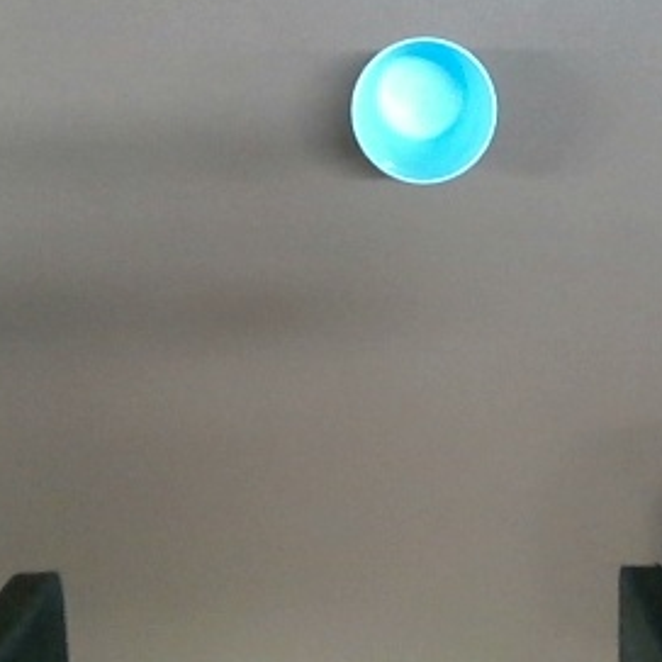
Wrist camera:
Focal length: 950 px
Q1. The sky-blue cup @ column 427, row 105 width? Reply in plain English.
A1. Somewhere near 0.083 m.

